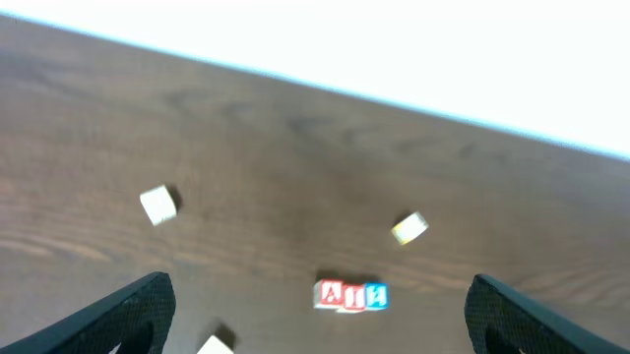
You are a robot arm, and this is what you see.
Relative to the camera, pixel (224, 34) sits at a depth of 52.0 cm.
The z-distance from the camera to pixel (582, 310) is 50.5 cm.
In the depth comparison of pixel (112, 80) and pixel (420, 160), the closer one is pixel (112, 80).
